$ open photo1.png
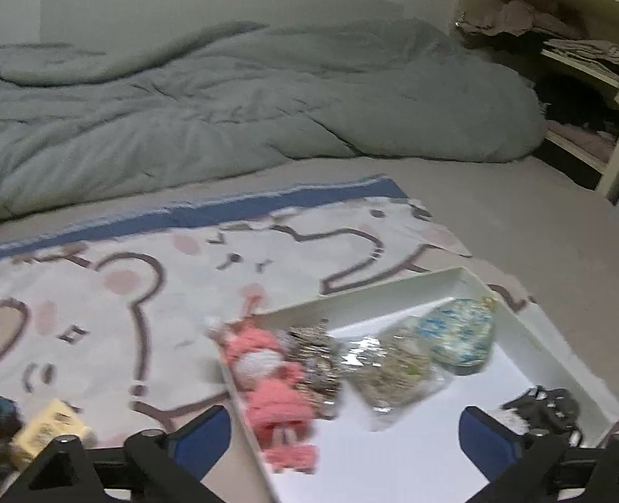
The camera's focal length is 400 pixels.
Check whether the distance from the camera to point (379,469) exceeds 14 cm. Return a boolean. True
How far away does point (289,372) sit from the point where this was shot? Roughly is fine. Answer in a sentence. The range from the camera to point (289,372) is 33 cm.
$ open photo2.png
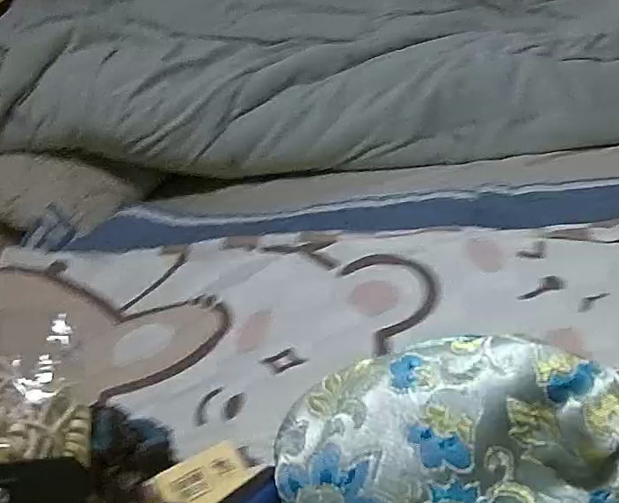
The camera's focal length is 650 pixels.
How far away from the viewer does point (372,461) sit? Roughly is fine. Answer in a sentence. Along the camera's viewing axis, point (372,461) is 12 cm out.
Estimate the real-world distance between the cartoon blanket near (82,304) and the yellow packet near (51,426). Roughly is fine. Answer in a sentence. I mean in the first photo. Between the cartoon blanket near (82,304) and the yellow packet near (51,426), the distance is 17 cm.
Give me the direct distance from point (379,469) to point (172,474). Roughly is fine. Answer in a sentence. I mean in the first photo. The distance from point (379,469) to point (172,474) is 27 cm.
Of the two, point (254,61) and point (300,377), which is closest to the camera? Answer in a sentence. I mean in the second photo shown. When point (254,61) and point (300,377) are compared by distance to the camera, the closer is point (300,377).
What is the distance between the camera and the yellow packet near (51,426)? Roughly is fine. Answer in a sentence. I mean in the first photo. The distance from the camera to the yellow packet near (51,426) is 26 cm.
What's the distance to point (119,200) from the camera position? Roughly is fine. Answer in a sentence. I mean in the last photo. From the look of it, point (119,200) is 85 cm from the camera.
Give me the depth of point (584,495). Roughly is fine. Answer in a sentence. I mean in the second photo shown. The distance from the camera to point (584,495) comes out to 10 cm.
